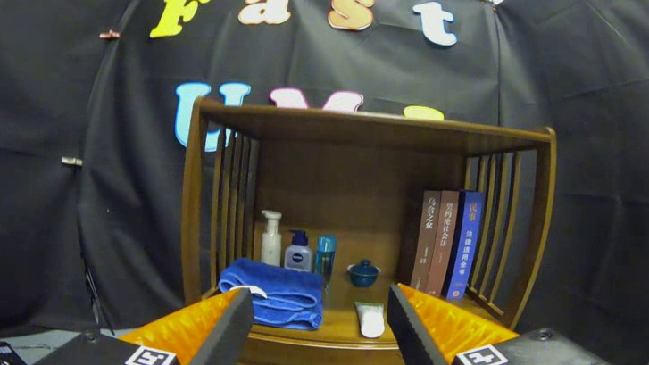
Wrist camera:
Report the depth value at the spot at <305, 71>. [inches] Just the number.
41.3
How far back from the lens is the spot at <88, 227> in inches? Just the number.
37.9
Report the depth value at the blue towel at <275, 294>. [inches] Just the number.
17.5
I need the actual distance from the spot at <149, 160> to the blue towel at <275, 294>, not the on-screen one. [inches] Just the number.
34.8
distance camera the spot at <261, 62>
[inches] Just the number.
41.2
